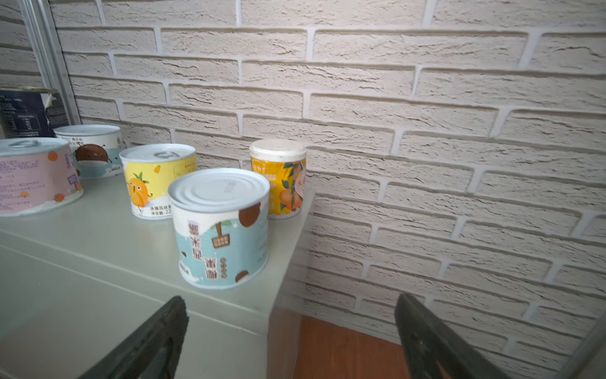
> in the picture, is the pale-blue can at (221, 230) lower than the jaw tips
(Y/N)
N
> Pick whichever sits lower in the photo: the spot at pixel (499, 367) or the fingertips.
the spot at pixel (499, 367)
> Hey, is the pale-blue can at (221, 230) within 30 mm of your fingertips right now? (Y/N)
N
